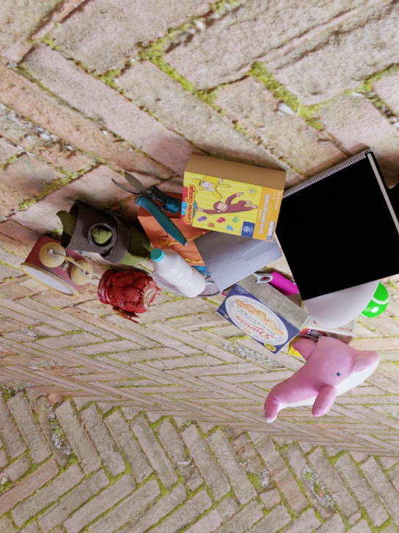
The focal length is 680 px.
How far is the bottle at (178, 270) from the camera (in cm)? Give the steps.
Opposite edges: (151, 257), (206, 284)
Real size ~ 9.5 cm
Size in pixels = sqrt((206 - 151)**2 + (284 - 257)**2) = 61 px
Distance from the camera = focal length * real size / size in pixels = 680 * 9.5 / 61 = 105.9 cm
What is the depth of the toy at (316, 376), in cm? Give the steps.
Opposite edges: (266, 421), (377, 354)
Real size ~ 24.9 cm
Size in pixels = sqrt((377 - 266)**2 + (421 - 354)**2) = 130 px
Distance from the camera = focal length * real size / size in pixels = 680 * 24.9 / 130 = 130.2 cm
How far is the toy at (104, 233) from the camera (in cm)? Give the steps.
Opposite edges: (57, 215), (150, 244)
Real size ~ 15.6 cm
Size in pixels = sqrt((150 - 57)**2 + (244 - 215)**2) = 97 px
Distance from the camera = focal length * real size / size in pixels = 680 * 15.6 / 97 = 109.4 cm
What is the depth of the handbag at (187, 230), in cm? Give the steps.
Opposite edges: (138, 208), (204, 265)
Real size ~ 13.6 cm
Size in pixels = sqrt((204 - 138)**2 + (265 - 208)**2) = 87 px
Distance from the camera = focal length * real size / size in pixels = 680 * 13.6 / 87 = 106.3 cm
